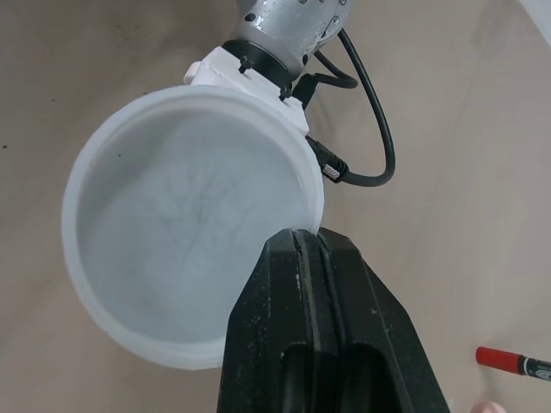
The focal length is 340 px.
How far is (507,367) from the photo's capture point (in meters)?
0.365

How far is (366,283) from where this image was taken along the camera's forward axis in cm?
6.6

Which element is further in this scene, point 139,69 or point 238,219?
point 139,69

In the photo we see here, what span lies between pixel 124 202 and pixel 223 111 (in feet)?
0.131

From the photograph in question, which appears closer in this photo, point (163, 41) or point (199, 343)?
point (199, 343)

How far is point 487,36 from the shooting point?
0.473 meters

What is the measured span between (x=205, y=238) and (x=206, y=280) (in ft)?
0.045

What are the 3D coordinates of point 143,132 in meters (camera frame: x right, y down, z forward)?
(-0.036, -0.020, 0.092)

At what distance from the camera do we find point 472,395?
1.282 ft

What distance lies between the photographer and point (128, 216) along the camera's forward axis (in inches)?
4.06

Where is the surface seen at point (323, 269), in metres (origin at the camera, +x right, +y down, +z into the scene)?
(0.010, 0.013, 0.071)

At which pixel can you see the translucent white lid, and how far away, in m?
[183, 249], 0.112 m

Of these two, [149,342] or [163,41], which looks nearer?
[149,342]

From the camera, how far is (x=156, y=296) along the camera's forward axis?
10.2 cm

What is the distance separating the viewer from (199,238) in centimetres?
11.4

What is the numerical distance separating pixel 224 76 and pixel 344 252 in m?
0.090

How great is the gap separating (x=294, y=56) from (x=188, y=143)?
115 mm

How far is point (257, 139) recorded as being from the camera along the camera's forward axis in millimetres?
104
